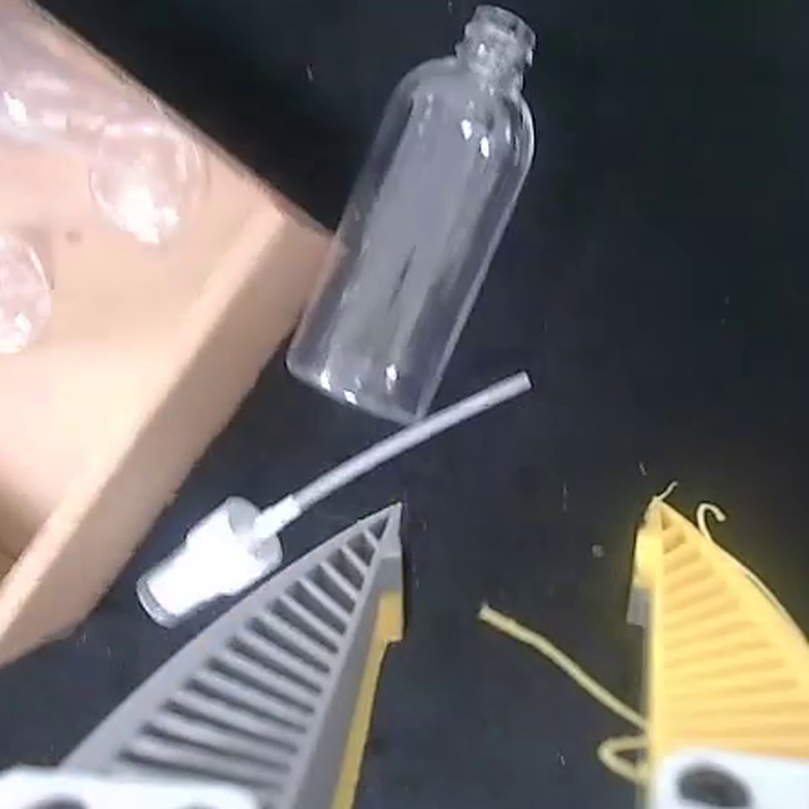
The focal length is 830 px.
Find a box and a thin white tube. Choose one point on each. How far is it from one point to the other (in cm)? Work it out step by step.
Box: at (66, 441), depth ≈ 28.6 cm
Thin white tube: at (276, 516), depth ≈ 27.4 cm
Difference in the image plane ≈ 7.8 cm
Depth difference = 28.6 − 27.4 = 1.2 cm
Straight-line distance = √(difference in the image plane² + depth difference²) = √(7.8² + 1.2²) = 7.9 cm
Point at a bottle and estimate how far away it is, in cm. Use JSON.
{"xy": [427, 215], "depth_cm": 23.0}
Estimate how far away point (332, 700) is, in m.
0.090
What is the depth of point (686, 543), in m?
0.118
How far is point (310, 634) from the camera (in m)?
0.098
